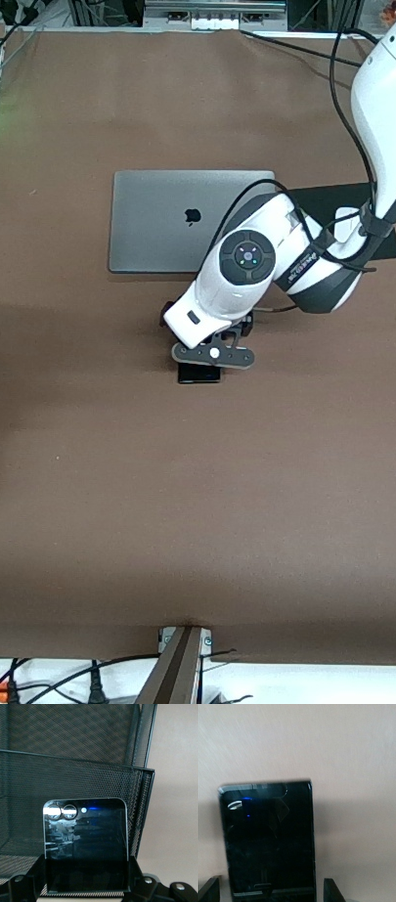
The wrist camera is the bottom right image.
Lining my fingers up with the slab at pixel (x=268, y=841) takes a sideways move of 2 millimetres left.
As shown by the wrist cam, the gripper reaches the slab at pixel (x=268, y=841) in aim by moving up.
